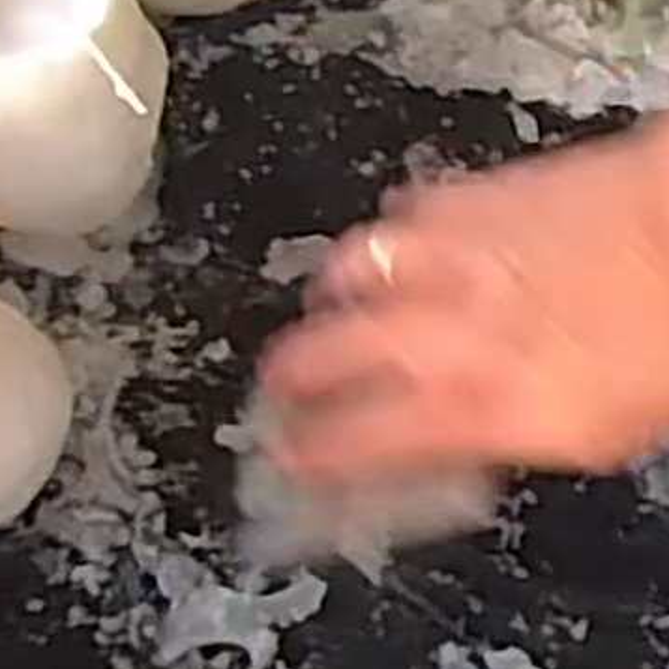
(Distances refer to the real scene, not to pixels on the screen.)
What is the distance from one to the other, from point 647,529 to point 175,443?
0.526 feet

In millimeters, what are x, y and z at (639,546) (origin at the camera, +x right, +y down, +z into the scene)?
(100, 69, 484)

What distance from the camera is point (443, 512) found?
39.7cm

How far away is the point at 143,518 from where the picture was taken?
0.491 m

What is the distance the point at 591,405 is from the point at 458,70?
0.214m

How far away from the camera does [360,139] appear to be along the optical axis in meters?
0.544

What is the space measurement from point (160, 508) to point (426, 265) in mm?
146

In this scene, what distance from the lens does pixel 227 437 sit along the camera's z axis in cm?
49.7

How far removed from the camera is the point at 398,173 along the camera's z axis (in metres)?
0.538

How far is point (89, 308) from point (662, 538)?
21.3 cm

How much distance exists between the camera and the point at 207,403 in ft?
1.663

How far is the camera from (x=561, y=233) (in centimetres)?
37.0

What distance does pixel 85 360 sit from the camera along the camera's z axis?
1.675 feet

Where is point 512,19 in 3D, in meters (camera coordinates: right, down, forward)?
(0.069, -0.121, 0.547)

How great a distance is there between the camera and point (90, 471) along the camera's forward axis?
497mm

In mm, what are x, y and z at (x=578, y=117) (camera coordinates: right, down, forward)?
(92, -82, 543)

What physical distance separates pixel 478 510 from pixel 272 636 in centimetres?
10.8
